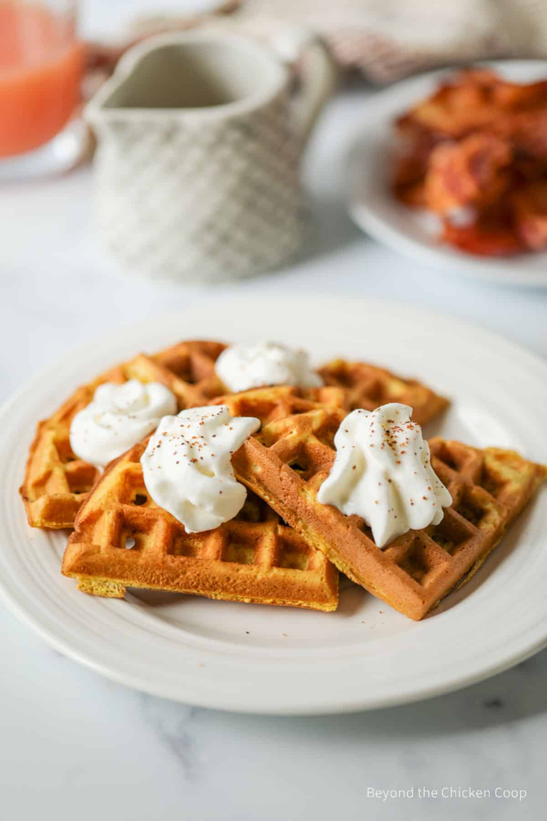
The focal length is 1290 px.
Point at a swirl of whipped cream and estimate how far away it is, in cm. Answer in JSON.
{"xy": [384, 473], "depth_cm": 41.3}
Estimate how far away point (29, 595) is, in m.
0.41
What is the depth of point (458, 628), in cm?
40.0
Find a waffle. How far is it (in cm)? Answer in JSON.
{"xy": [190, 556], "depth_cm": 42.2}
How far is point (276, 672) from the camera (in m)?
0.39
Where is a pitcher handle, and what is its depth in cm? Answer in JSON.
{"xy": [310, 75], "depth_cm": 59.9}
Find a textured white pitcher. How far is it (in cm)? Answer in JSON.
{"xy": [206, 154], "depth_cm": 54.5}
